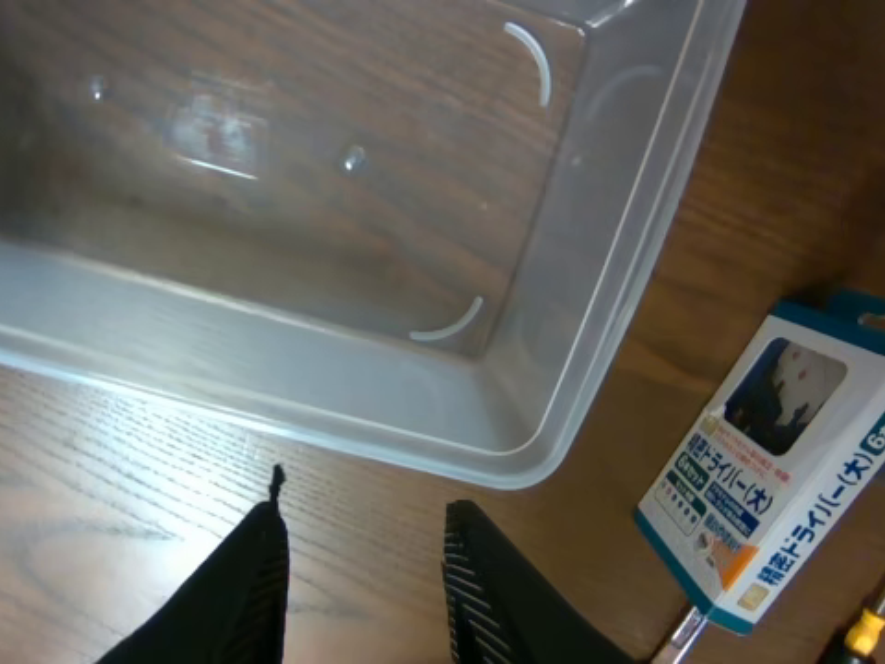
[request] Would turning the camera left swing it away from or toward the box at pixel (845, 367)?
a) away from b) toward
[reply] a) away from
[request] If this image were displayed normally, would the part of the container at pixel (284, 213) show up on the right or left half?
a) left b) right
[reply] a) left
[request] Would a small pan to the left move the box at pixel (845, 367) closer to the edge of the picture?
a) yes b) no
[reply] a) yes
